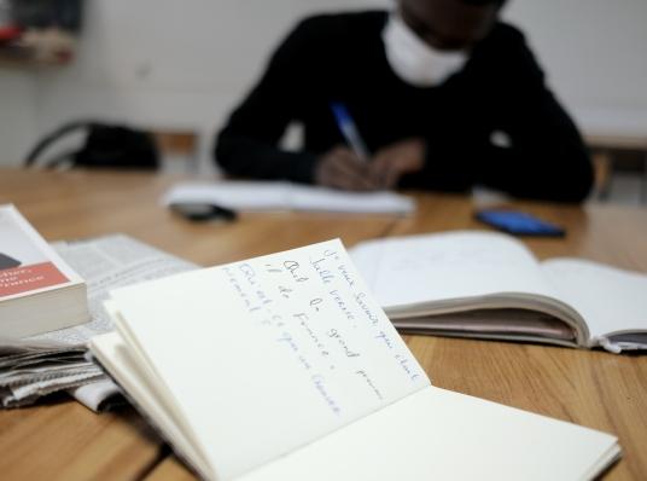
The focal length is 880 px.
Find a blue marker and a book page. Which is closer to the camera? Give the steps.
Blue marker: pixel (349, 129), depth: about 137.8 cm
Book page: pixel (448, 267), depth: about 80.3 cm
Depths: 80.3 < 137.8
Answer: book page
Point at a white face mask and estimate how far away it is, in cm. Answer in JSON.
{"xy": [418, 56], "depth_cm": 125.0}
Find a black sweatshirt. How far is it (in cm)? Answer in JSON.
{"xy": [411, 112], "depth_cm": 137.2}
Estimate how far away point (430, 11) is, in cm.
111.1
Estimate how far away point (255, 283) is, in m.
0.661
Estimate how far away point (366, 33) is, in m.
1.362
